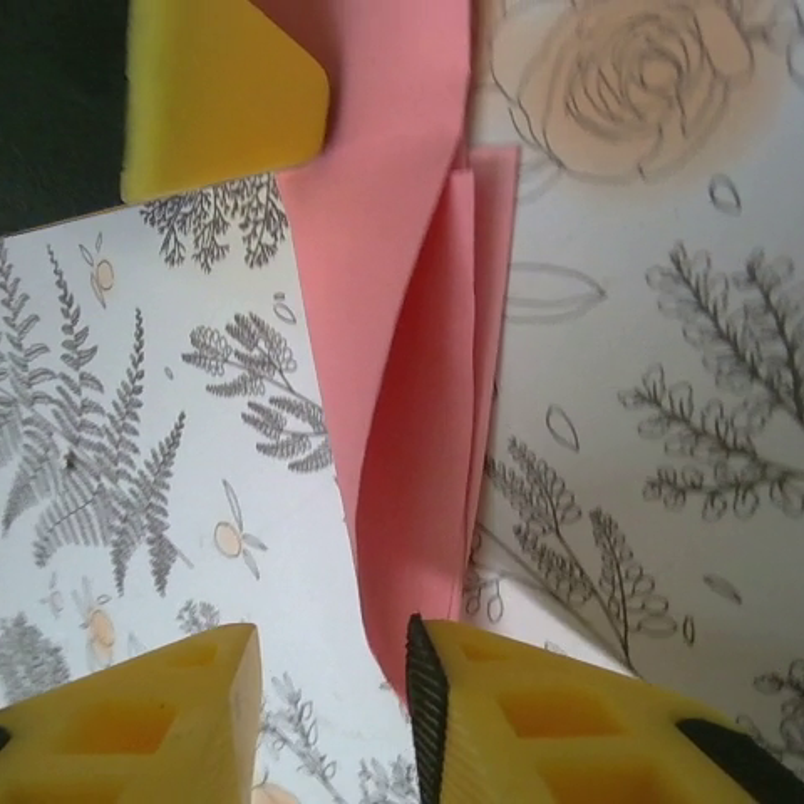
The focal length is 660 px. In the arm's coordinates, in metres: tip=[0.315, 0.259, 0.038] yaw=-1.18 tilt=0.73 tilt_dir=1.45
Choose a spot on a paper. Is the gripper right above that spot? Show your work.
Paper: pixel (394, 277)
Spot straight below the gripper: (417, 600)
Error right in the image ≈ -0.005 m
Error up in the image ≈ 0.054 m
Image right, in the arm's axes = (cos(yaw), sin(yaw)) = (cos(-1.18), sin(-1.18)) = (0.381, -0.925)
Image up, in the arm's axes = (-sin(yaw), cos(yaw)) = (0.925, 0.381)
Move = error right · image right + error up · image up = -0.005 · (0.381, -0.925) + 0.054 · (0.925, 0.381) = (0.048, 0.025) m
Target = tip + move = (0.315, 0.259) + (0.048, 0.025) = (0.363, 0.284) m
Length of the move = √(0.048² + 0.025²) = 0.054 m
Lined up (within 0.02 m)? 0.054 ≥ 0.02, so no
